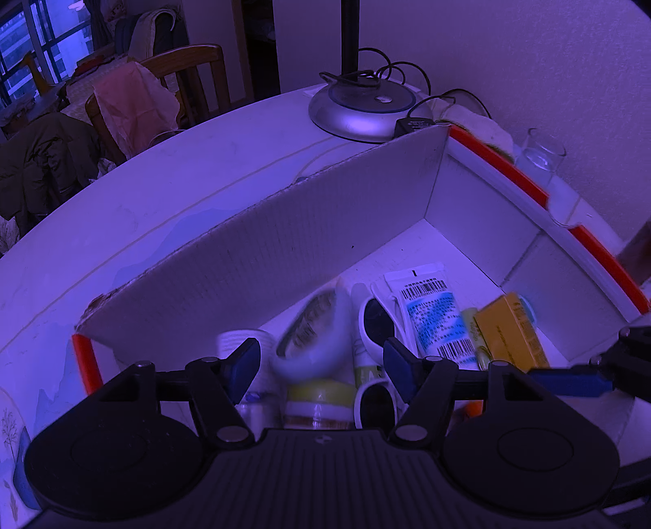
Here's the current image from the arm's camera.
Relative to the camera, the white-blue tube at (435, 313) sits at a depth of 0.212 m.
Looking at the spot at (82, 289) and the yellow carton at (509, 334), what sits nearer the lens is the yellow carton at (509, 334).
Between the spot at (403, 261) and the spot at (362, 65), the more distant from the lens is the spot at (362, 65).
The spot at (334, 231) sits 0.210 m from the camera.
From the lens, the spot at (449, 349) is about 0.189 m away.
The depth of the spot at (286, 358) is 0.174 m.
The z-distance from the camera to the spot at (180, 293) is 0.153 m.
